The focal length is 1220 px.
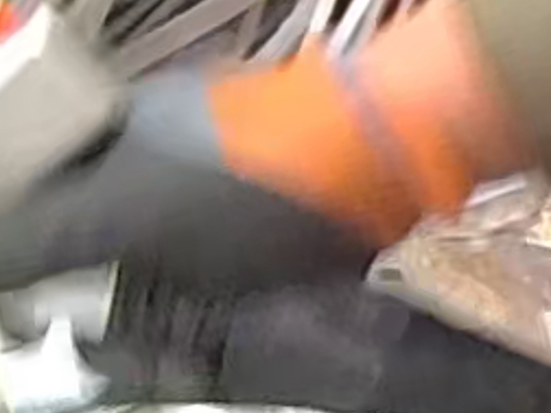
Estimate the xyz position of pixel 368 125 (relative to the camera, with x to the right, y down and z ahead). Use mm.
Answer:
(27, -24, 362)

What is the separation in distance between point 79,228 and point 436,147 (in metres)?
0.108

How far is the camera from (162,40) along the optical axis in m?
1.667

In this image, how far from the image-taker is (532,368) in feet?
1.341

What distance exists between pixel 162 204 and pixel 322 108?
5.5 cm

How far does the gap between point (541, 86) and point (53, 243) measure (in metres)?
0.150

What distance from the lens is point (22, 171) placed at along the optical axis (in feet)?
1.211

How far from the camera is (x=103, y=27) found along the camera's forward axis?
1729 millimetres

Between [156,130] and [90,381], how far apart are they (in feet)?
4.210

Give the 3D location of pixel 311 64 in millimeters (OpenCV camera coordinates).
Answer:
(10, -42, 367)

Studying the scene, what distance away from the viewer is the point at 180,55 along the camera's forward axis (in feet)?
5.550

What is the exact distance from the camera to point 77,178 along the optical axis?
0.363 metres

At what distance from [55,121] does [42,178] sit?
0.060 feet

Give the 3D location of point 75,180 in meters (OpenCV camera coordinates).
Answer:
(-0.060, -0.008, 0.363)

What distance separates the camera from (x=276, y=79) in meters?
0.367

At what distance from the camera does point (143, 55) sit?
1.680 metres

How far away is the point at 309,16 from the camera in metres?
1.596
